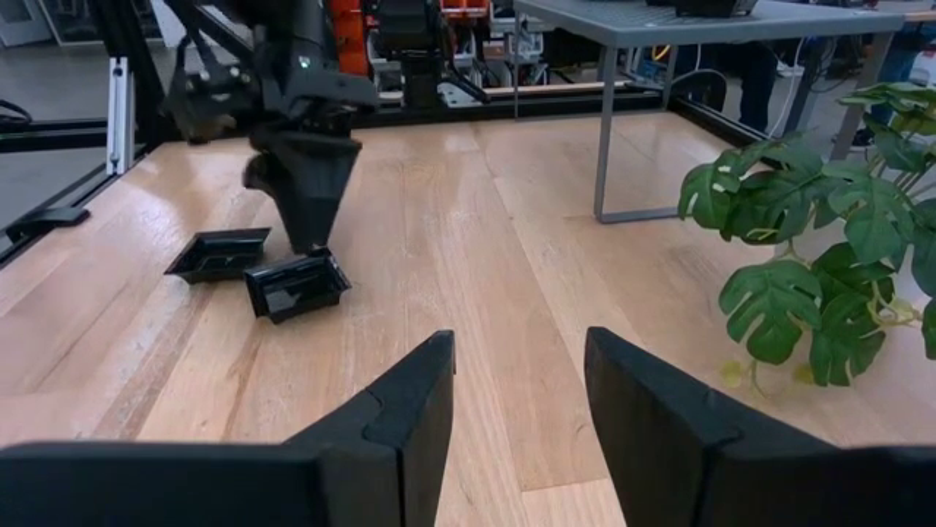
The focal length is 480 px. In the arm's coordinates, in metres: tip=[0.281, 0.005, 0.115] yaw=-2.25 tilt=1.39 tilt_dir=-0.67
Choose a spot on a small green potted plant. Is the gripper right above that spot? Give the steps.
Small green potted plant: pixel (829, 294)
Going straight down, the gripper lands: below the picture
Offset right in the picture ≈ 0.168 m
Offset up in the picture ≈ 0.111 m
Picture right, in the arm's axes = (cos(yaw), sin(yaw)) = (cos(-2.25), sin(-2.25)) = (-0.628, -0.778)
Picture up, in the arm's axes = (-sin(yaw), cos(yaw)) = (0.778, -0.628)
Move = offset right × picture right + offset up × picture up = 0.168 × (-0.628, -0.778) + 0.111 × (0.778, -0.628) = (-0.019, -0.200) m
Target = tip + move = (0.281, 0.005) + (-0.019, -0.200) = (0.262, -0.195) m
Distance to move = √((-0.019)² + (-0.200)²) = 0.201 m
Lined up (within 0.02 m)? 0.201 ≥ 0.02, so no
